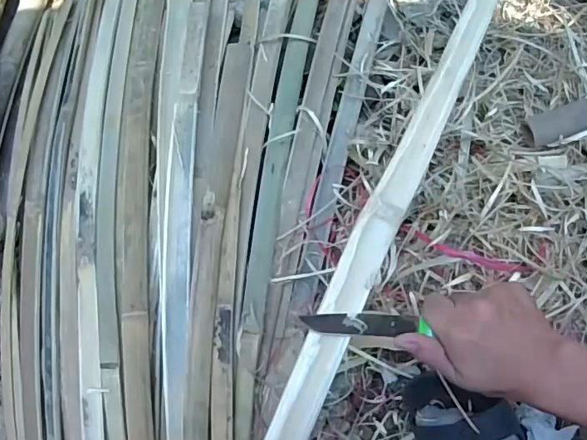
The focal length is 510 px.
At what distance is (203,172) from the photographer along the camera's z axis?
0.595 m

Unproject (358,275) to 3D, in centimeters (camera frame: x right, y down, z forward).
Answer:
(4.7, 4.0, 36.8)

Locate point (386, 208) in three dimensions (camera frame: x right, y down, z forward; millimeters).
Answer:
(69, -9, 380)

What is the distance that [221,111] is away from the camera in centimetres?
62.4

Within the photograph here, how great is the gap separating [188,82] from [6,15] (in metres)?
0.498

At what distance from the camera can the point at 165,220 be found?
0.567 metres

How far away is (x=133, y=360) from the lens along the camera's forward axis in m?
0.535

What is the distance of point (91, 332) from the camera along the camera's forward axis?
54.8 cm

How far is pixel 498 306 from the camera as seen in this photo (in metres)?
0.344

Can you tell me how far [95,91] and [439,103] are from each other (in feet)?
1.511

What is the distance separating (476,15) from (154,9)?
0.447 meters

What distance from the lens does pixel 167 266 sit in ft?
1.817

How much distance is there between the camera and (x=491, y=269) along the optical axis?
0.499 metres

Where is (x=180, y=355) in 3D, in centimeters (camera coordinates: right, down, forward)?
(-12.4, 14.1, 52.8)

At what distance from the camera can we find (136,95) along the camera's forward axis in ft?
2.058

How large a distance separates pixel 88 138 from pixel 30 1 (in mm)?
402
